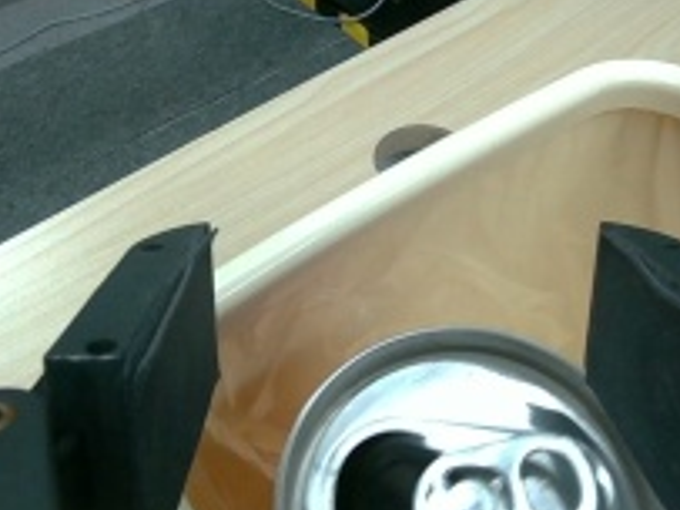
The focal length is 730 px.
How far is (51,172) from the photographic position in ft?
4.080

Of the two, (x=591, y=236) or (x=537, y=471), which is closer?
(x=537, y=471)

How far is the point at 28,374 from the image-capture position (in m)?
0.287

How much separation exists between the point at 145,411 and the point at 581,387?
0.168 ft

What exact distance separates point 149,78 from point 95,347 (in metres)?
1.406

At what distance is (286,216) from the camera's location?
0.336 meters

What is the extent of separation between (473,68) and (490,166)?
0.851ft

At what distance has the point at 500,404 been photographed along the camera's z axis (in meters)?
0.088

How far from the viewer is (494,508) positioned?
81 mm

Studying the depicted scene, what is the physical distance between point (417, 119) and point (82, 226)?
17.3 centimetres

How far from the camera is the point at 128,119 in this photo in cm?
132.6

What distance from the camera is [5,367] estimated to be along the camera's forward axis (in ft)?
0.947

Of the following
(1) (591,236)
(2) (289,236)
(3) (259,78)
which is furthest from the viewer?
(3) (259,78)

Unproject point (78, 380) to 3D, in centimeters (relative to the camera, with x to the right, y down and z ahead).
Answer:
(-2.5, 1.2, 7.0)

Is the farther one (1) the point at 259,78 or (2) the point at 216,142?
(1) the point at 259,78

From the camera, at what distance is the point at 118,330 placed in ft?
0.246

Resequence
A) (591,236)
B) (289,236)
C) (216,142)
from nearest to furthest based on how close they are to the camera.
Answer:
(289,236)
(591,236)
(216,142)

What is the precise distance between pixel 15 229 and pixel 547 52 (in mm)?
990

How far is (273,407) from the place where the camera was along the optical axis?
15.6 centimetres

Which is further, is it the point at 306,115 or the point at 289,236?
the point at 306,115

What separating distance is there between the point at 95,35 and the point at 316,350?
1492 mm

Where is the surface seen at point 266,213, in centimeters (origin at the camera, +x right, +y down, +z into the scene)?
(-3.4, -2.0, 33.8)

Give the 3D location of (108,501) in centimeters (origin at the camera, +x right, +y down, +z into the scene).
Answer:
(-2.3, 2.5, 7.4)
